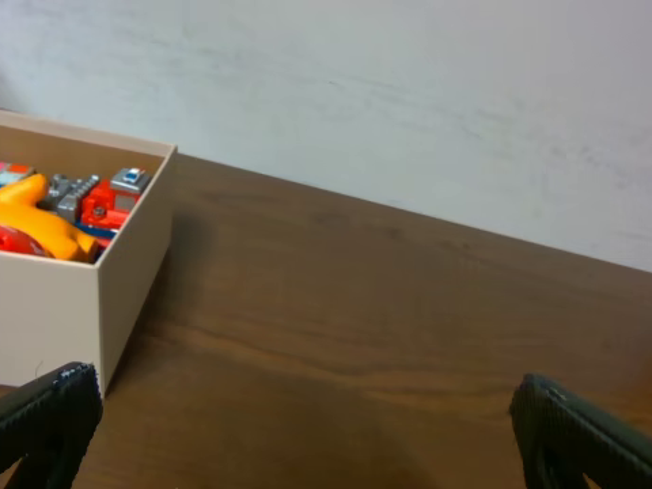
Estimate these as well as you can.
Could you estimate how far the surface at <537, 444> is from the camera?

8.9 cm.

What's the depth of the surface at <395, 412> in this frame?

31.5 cm.

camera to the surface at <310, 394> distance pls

30.8 cm.

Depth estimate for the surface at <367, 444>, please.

28.6 cm.

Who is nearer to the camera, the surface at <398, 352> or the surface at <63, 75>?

The surface at <398, 352>.

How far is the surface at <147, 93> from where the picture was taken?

56.9 cm.

